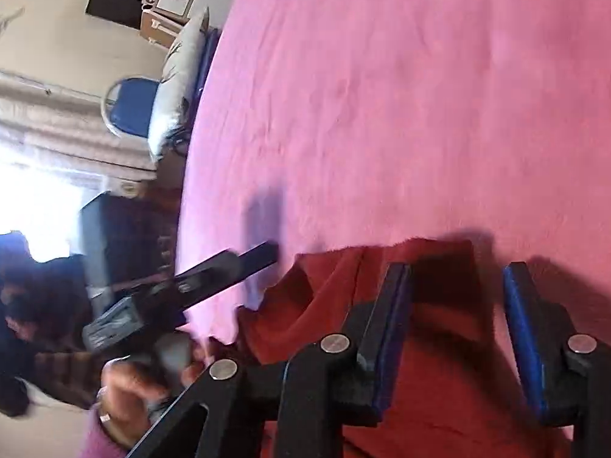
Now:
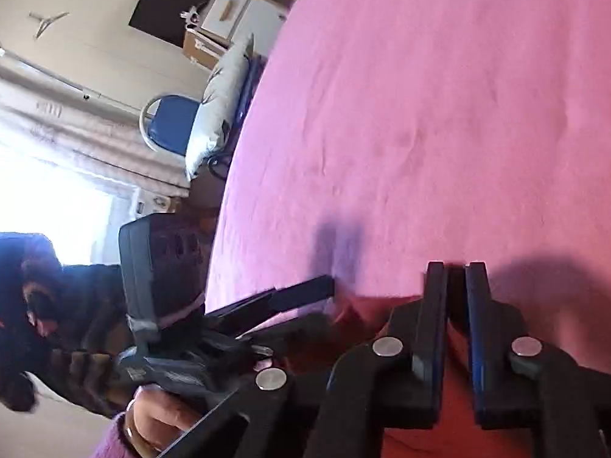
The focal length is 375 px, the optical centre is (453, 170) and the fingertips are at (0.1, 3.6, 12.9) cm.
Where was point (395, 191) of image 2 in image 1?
[333, 144]
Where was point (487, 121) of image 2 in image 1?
[416, 64]
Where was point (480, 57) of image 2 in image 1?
[411, 2]
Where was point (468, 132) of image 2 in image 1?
[398, 76]
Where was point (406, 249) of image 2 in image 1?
[342, 200]
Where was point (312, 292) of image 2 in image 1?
[259, 260]
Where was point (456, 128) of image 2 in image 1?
[387, 74]
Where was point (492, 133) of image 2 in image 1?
[419, 75]
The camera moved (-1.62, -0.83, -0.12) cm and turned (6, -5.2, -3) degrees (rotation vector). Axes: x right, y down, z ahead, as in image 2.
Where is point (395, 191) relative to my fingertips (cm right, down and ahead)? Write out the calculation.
In image 1: (333, 144)
Lens distortion: too large to triangulate
Depth ≈ 21.4 cm
Right of the camera = (x − centre x) × depth ÷ focal length = (395 − 453) × 21.4 ÷ 375 = -3.3 cm
Down from the camera = (y − centre y) × depth ÷ focal length = (191 − 170) × 21.4 ÷ 375 = 1.2 cm
Offset = (right, down, depth) − fingertips = (-3.3, 1.2, 21.4) − (0.1, 3.6, 12.9) = (-3.4, -2.4, 8.5) cm
Between the fingers? no
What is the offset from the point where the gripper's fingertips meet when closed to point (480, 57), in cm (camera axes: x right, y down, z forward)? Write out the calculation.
In image 1: (411, 2)
Lens distortion: too large to triangulate
Depth ≈ 19.4 cm
Right of the camera ≈ 1.4 cm
Down from the camera ≈ -6.0 cm
Offset = (right, down, depth) − fingertips = (1.4, -6.0, 19.4) − (0.1, 3.6, 12.9) = (1.3, -9.6, 6.5) cm
Between the fingers? no
